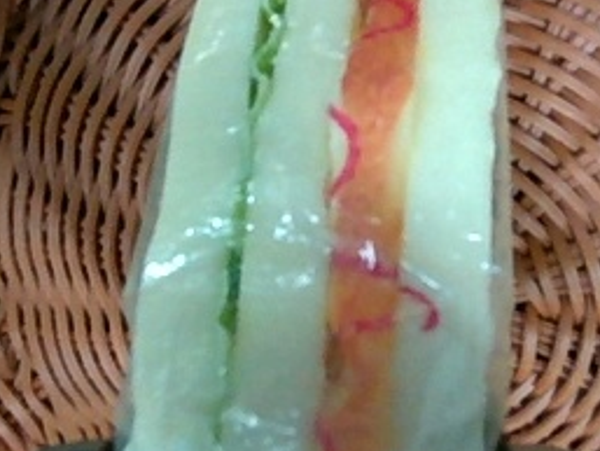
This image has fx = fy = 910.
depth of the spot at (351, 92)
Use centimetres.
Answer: 13.1 cm from the camera.
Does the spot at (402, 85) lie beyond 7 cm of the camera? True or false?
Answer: True
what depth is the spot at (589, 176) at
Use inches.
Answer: I'd say 7.0 in.
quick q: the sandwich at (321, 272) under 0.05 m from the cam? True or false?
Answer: False
